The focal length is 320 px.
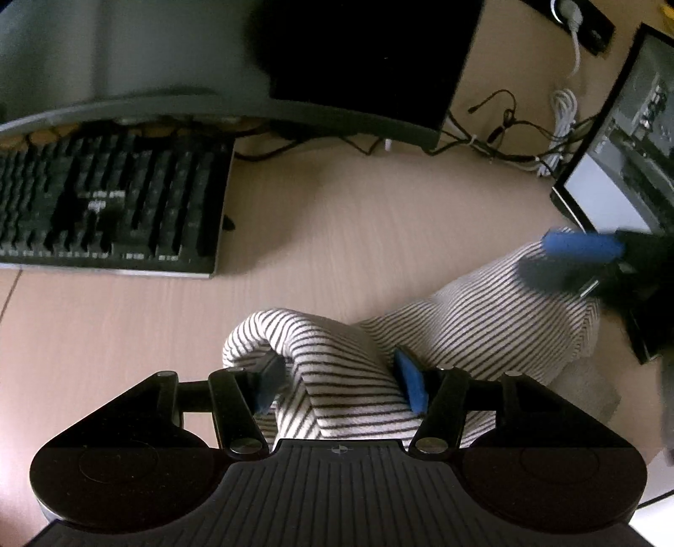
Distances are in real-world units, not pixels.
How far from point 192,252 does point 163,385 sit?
142 millimetres

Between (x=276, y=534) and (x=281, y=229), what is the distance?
25.3 centimetres

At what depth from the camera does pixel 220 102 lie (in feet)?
0.704

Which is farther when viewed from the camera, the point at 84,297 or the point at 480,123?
the point at 480,123

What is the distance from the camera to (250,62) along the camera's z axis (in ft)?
0.635

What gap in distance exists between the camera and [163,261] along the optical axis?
0.201m

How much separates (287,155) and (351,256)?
0.164 meters

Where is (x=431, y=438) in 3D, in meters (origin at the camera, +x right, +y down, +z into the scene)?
(0.021, 0.039, 0.064)

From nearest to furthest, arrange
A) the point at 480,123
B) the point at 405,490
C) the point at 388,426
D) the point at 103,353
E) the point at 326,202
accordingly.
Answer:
the point at 405,490 → the point at 388,426 → the point at 103,353 → the point at 326,202 → the point at 480,123

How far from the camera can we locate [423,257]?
0.284 meters

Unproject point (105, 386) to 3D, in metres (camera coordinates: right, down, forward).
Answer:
(-0.153, 0.074, 0.151)

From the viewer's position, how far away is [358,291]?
24.3 centimetres

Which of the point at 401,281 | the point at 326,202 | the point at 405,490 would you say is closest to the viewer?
the point at 405,490

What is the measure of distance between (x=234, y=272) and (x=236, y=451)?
7.41 inches

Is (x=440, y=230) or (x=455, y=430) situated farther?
(x=440, y=230)

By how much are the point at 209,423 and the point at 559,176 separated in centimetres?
63.2

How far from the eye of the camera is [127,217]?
7.72 inches

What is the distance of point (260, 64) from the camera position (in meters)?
0.196

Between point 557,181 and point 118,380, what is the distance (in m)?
0.675

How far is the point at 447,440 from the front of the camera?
0.063 m

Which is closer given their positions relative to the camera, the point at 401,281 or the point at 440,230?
the point at 401,281

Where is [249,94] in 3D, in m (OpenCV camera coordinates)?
(-0.074, -0.143, 0.214)

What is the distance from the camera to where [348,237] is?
0.282 metres
